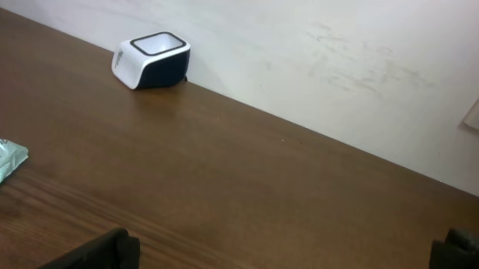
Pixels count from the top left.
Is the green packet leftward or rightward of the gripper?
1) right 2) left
2
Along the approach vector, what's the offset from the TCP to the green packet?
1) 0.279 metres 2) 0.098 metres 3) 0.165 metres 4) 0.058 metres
3
